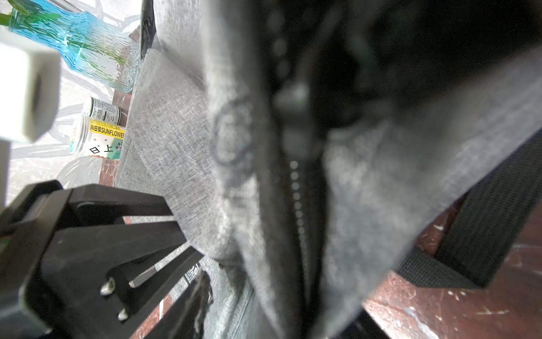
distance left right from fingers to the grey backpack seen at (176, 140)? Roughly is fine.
Left: 6 cm
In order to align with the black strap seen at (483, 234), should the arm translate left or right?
Right
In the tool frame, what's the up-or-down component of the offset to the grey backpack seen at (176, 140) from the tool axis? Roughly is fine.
Up: 5 cm
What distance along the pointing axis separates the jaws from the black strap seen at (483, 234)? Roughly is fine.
2 cm
